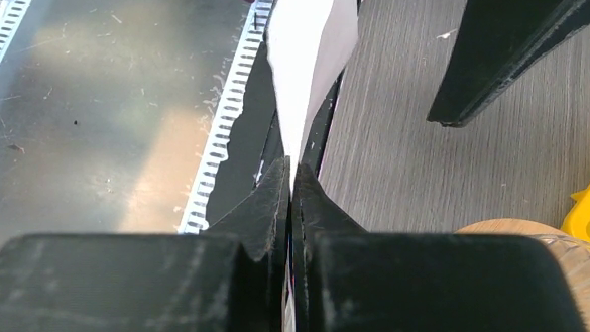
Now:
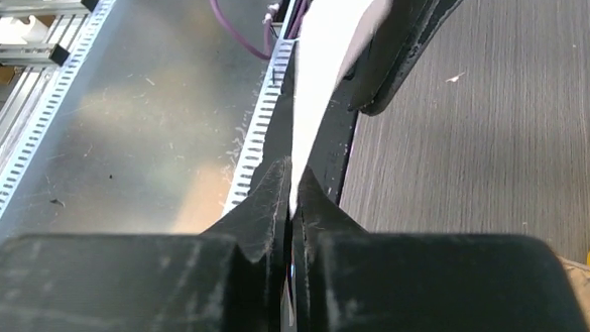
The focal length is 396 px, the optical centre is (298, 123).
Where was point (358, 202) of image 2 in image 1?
[341, 158]
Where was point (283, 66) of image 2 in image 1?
[266, 10]
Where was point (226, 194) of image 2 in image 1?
[203, 145]
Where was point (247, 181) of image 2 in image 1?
[226, 132]
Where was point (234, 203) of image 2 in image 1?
[213, 156]
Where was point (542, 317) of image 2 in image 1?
on the gripper
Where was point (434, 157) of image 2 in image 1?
[420, 116]
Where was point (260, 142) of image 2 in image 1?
[240, 92]
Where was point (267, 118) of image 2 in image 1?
[248, 66]
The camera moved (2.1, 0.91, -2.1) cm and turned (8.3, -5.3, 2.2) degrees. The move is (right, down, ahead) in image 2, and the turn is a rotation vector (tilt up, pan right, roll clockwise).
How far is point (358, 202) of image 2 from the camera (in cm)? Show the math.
In image 1: (341, 158)
Lens distortion: small
With the camera's turn undone = (341, 158) rotated by (-8.3, 5.3, -2.2) degrees = (383, 215)
Disparity in x = 383 - 358 = 25 px
Pixels from centre = 383 - 298 = 85 px
Depth = (focal length · move right - pixels from centre · move ahead) / disparity = (396 · 2.1 - 85 · (-2.1)) / 25 = (831.6 - (-178.5)) / 25 = 1010.1 / 25 = 40.4 cm
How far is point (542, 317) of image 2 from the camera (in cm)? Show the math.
In image 1: it moves with the camera, so can't triangulate
Estimated depth ≈ 3.0 cm
